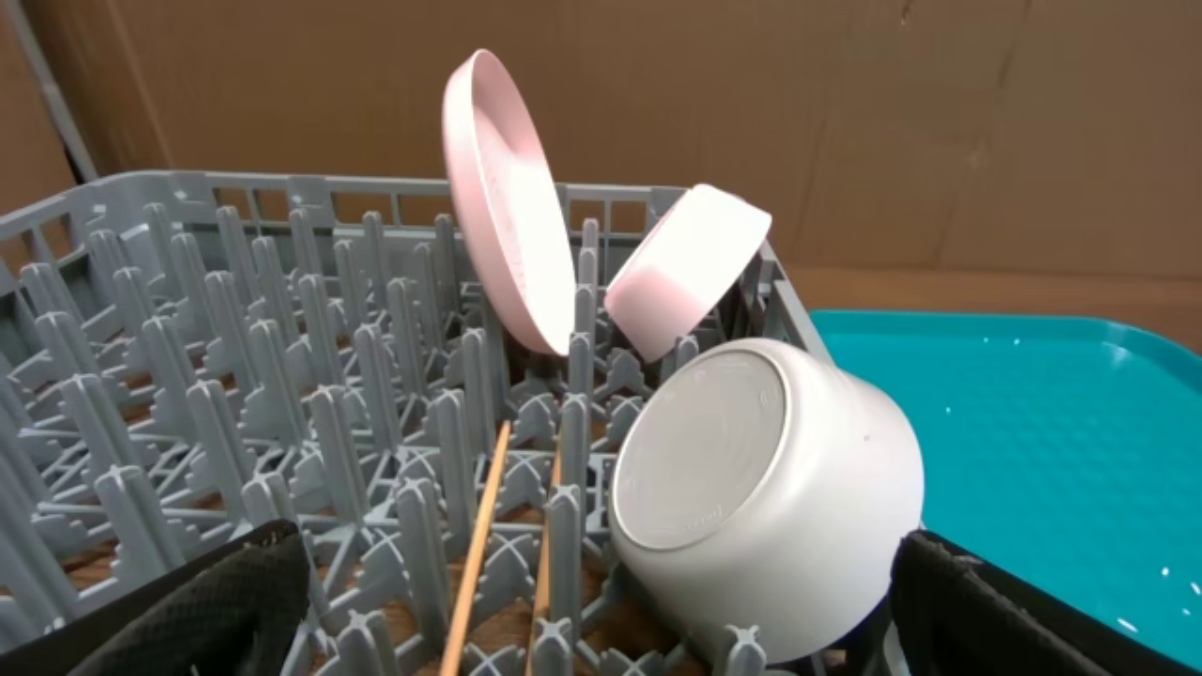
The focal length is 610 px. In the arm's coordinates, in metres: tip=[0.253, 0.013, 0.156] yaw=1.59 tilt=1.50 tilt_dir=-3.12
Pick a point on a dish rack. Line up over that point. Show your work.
Dish rack: pixel (188, 282)
Where the gripper would land: below the picture
Gap right in the picture: about -0.288 m
Gap up in the picture: about 0.323 m
Picture right, in the arm's axes = (cos(yaw), sin(yaw)) = (cos(1.59), sin(1.59)) = (-0.019, 1.000)
Picture up, in the arm's axes = (-sin(yaw), cos(yaw)) = (-1.000, -0.019)
Move = gap right * picture right + gap up * picture up = -0.288 * (-0.019, 1.000) + 0.323 * (-1.000, -0.019) = (-0.318, -0.294) m
Target = tip + move = (0.253, 0.013) + (-0.318, -0.294) = (-0.065, -0.281) m
Distance to move = sqrt((-0.318)^2 + (-0.294)^2) = 0.433 m
Lined up already (within 0.02 m)? 0.433 >= 0.02, so no
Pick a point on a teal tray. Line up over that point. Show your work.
Teal tray: pixel (1052, 414)
Where the gripper would land: below the picture
Gap right in the picture: about 0.294 m
Gap up in the picture: about 0.244 m
Picture right, in the arm's axes = (cos(yaw), sin(yaw)) = (cos(1.59), sin(1.59)) = (-0.019, 1.000)
Picture up, in the arm's axes = (-sin(yaw), cos(yaw)) = (-1.000, -0.019)
Move = gap right * picture right + gap up * picture up = 0.294 * (-0.019, 1.000) + 0.244 * (-1.000, -0.019) = (-0.250, 0.289) m
Target = tip + move = (0.253, 0.013) + (-0.250, 0.289) = (0.003, 0.302) m
Distance to move = sqrt((-0.250)^2 + 0.289^2) = 0.382 m
Lined up already (within 0.02 m)? 0.382 >= 0.02, so no
